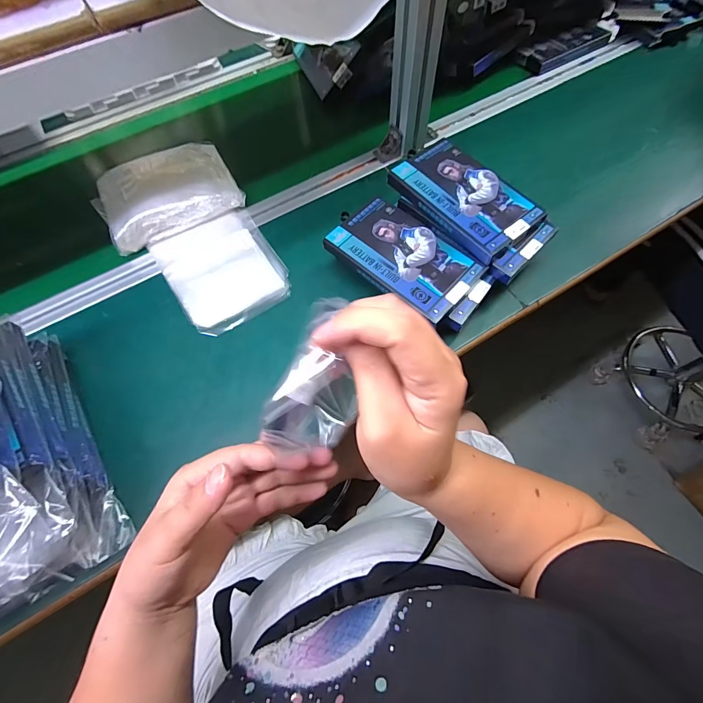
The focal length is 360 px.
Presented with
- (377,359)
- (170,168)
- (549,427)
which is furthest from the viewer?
(549,427)

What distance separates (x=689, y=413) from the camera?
1.07m

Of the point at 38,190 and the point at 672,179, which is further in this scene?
the point at 38,190

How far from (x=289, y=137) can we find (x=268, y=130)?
4.7 centimetres

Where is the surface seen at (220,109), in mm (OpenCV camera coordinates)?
(-330, -609, 902)

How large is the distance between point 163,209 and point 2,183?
0.35 metres

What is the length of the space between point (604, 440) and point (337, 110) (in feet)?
3.67

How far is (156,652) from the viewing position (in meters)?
0.23

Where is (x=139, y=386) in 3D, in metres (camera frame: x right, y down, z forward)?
(-0.239, 0.039, 0.403)

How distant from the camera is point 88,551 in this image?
328 mm

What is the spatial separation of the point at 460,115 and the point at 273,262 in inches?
16.02

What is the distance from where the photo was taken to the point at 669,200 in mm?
485

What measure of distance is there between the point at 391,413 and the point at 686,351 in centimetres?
127.0

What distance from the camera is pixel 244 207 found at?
50.7 centimetres

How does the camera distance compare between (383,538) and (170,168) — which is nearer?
(383,538)

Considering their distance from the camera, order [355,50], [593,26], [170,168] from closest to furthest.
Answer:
[170,168] < [355,50] < [593,26]

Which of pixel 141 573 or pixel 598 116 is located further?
pixel 598 116

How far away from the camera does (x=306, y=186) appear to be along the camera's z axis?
1.746ft

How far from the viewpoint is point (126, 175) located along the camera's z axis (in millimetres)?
489

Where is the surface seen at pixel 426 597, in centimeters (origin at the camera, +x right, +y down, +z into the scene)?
(4.3, 14.0, 20.3)

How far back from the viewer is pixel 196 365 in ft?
1.35

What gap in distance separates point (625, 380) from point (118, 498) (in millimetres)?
1260

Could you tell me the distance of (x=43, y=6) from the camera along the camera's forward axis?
29.6cm
